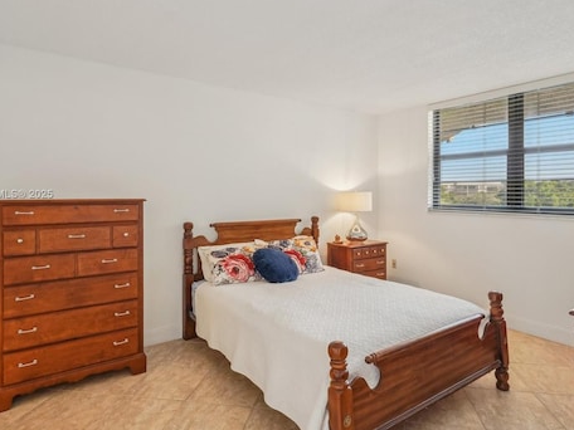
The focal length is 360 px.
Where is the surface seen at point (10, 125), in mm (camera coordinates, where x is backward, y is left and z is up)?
(-2620, 2011, 661)

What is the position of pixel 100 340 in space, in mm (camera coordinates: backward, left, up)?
(-2578, 1299, -866)

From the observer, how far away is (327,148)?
4356 mm

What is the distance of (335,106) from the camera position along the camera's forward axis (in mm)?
4273

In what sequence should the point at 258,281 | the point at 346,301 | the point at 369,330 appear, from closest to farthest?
the point at 369,330 < the point at 346,301 < the point at 258,281

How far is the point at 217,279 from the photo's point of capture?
306cm

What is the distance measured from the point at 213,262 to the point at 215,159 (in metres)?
1.03

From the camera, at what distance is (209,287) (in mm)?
3043

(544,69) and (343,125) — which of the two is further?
(343,125)

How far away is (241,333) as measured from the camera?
8.04 feet

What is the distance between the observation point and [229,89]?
355 cm

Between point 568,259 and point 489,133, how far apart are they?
1442mm

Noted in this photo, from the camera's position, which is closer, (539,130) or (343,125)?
(539,130)

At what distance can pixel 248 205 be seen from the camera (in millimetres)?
3740

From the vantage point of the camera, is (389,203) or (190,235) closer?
(190,235)

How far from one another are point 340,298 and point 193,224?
1574 mm

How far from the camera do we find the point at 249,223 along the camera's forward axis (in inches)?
144

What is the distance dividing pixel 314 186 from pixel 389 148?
1.24m

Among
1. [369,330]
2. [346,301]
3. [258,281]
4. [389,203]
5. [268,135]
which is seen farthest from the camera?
[389,203]

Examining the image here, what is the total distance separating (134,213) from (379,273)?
111 inches

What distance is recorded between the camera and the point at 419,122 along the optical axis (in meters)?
4.30

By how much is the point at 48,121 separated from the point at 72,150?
262 mm

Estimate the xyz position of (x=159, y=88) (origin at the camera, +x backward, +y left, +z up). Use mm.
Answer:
(-3174, 1143, 1139)
